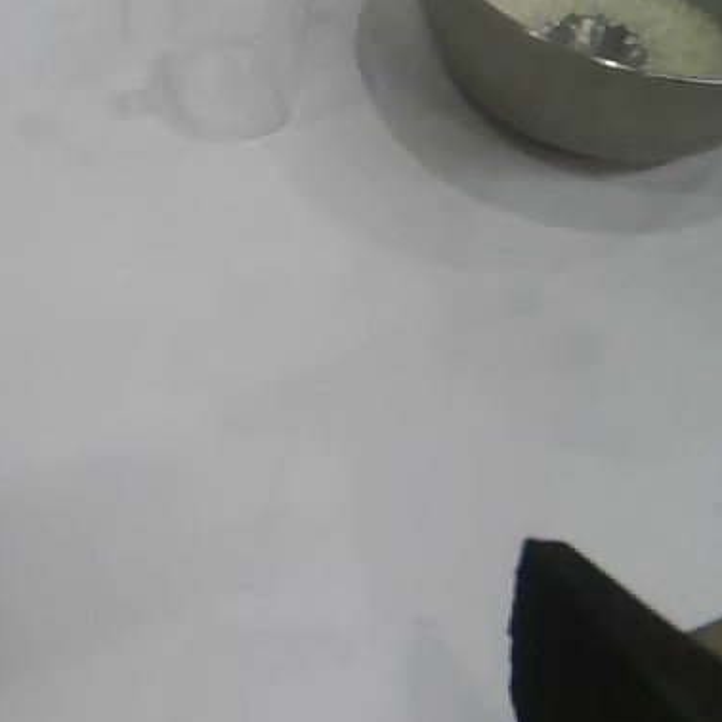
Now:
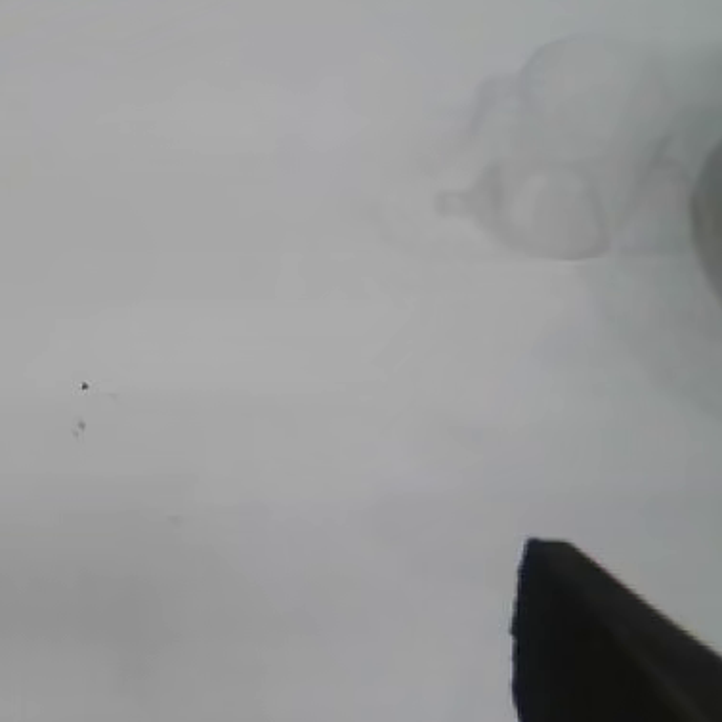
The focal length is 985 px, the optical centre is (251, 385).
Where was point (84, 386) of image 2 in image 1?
out of view
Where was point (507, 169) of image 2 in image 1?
[172, 56]
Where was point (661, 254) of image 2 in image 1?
[338, 111]
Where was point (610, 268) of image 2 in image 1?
[294, 136]
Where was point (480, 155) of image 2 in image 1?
[142, 48]
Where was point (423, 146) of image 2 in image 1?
[81, 50]
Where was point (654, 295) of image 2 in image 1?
[340, 153]
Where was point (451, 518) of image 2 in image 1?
[203, 427]
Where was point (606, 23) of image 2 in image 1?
out of view
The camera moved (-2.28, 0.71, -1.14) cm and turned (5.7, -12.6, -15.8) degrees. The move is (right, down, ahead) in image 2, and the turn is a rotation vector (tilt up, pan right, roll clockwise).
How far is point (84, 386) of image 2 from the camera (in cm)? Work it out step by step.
Same point in image 1: out of view, so can't triangulate
Estimated depth: about 41.9 cm
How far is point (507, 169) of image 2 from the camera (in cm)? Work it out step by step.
Same point in image 1: (172, 56)
Lens distortion: small
With the camera's turn undone = (172, 56) rotated by (-5.7, 12.6, 15.8) degrees = (465, 177)
Parallax in x = 465 - 507 = -42 px
Pixels from centre = 465 - 251 = 214 px
Depth = (focal length * move right - pixels from centre * move ahead) / parallax = (985 * (-2.28) - 214 * (-1.14)) / (-42) = (-2245.8 - (-243.96)) / (-42) = -2001.84 / (-42) = 47.7 cm
